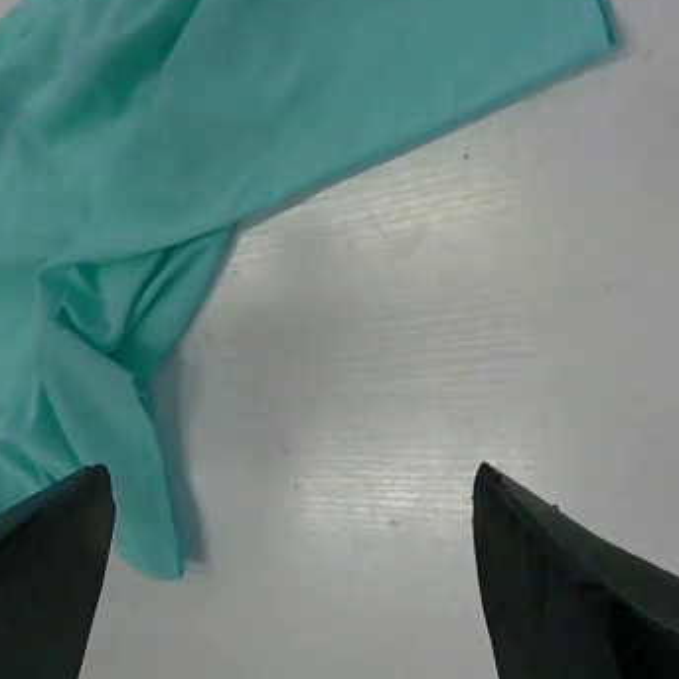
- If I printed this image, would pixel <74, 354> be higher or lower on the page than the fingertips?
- higher
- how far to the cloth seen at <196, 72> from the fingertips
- 33.6 centimeters
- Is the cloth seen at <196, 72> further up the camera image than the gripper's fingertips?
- yes
